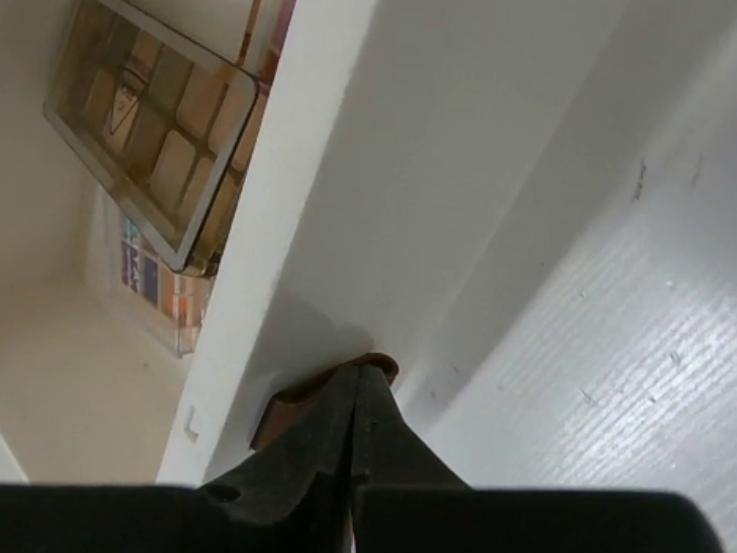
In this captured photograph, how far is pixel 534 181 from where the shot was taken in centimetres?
22.6

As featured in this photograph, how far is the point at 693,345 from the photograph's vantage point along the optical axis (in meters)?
0.196

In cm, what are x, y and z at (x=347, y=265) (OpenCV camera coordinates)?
(-0.5, -0.2, 14.0)

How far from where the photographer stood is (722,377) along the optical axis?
192 mm

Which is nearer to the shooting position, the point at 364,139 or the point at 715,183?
the point at 364,139

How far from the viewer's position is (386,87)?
11.6 centimetres

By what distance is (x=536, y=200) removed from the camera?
227mm

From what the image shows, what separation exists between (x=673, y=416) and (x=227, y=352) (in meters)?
0.154

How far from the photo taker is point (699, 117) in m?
0.184

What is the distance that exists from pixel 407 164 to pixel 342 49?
0.033 meters

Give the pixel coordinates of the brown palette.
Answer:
[158,118]

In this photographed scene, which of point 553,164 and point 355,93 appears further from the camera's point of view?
point 553,164

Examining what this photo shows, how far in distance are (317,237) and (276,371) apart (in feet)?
0.118

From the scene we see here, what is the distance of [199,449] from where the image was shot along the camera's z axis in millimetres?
151

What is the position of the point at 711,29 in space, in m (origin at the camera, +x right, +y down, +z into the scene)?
(0.100, -0.072, 0.179)

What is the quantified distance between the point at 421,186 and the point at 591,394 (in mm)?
126

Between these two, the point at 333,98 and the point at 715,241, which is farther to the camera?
the point at 715,241

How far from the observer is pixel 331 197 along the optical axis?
12.3 centimetres
